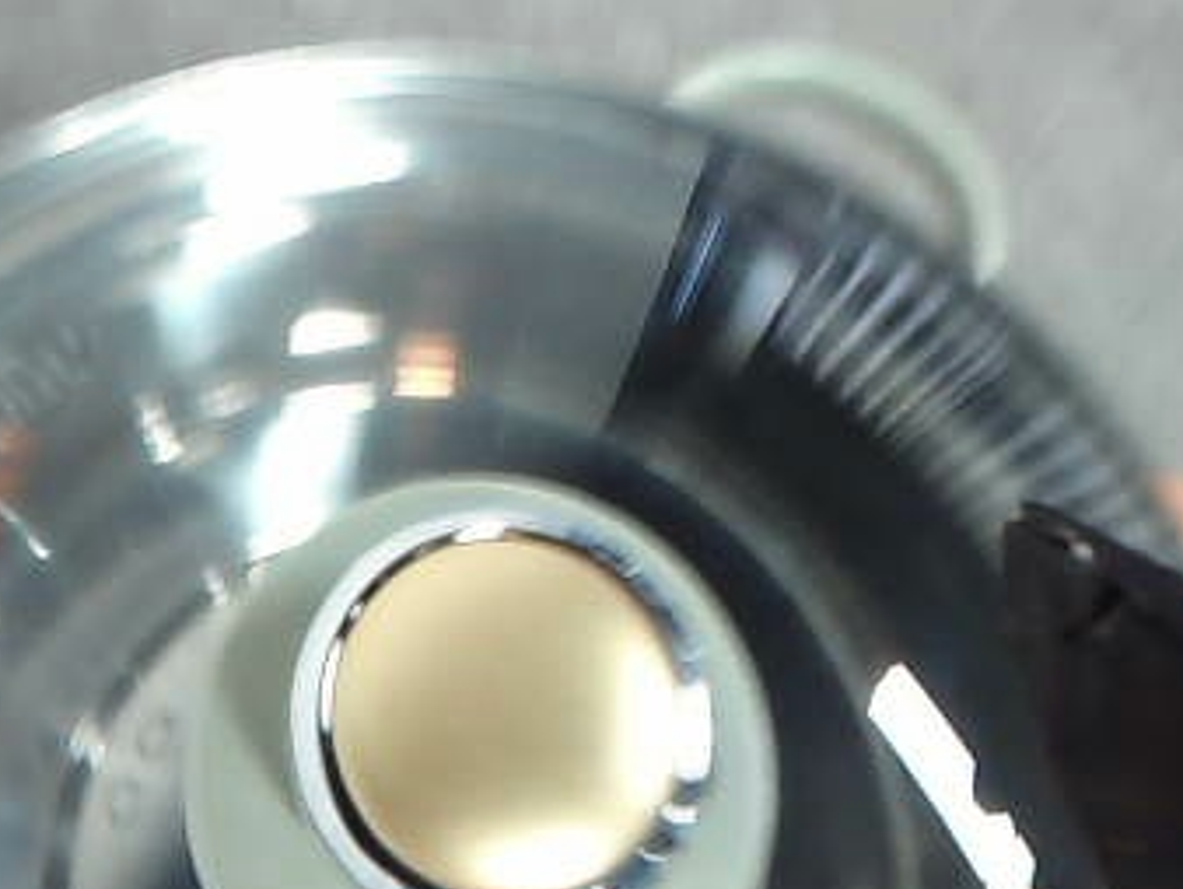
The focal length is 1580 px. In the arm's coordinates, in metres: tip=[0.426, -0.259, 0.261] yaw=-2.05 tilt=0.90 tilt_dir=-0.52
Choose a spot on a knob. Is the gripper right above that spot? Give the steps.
Knob: pixel (502, 726)
Where the gripper would land: (448, 715)
Gap right in the image ≈ 0.005 m
Gap up in the image ≈ -0.001 m
Image right, in the arm's axes = (cos(yaw), sin(yaw)) = (cos(-2.05), sin(-2.05)) = (-0.461, -0.887)
Image up, in the arm's axes = (-sin(yaw), cos(yaw)) = (0.887, -0.461)
Move = gap right × image right + gap up × image up = 0.005 × (-0.461, -0.887) + (-0.001) × (0.887, -0.461) = (-0.003, -0.004) m
Goal = tip + move = (0.426, -0.259) + (-0.003, -0.004) = (0.423, -0.263) m
Length of the move = √((-0.003)² + (-0.004)²) = 0.005 m
Lined up (within 0.02 m)? 0.005 < 0.02, so yes
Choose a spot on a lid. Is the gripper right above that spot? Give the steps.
Lid: pixel (379, 208)
Where the gripper would land: (448, 715)
Gap right in the image ≈ -0.011 m
Gap up in the image ≈ 0.104 m
Image right, in the arm's axes = (cos(yaw), sin(yaw)) = (cos(-2.05), sin(-2.05)) = (-0.461, -0.887)
Image up, in the arm's axes = (-sin(yaw), cos(yaw)) = (0.887, -0.461)
Move = gap right × image right + gap up × image up = -0.011 × (-0.461, -0.887) + 0.104 × (0.887, -0.461) = (0.097, -0.038) m
Goal = tip + move = (0.426, -0.259) + (0.097, -0.038) = (0.523, -0.297) m
Length of the move = √(0.097² + (-0.038)²) = 0.104 m
Lined up (within 0.02 m)? 0.104 ≥ 0.02, so no
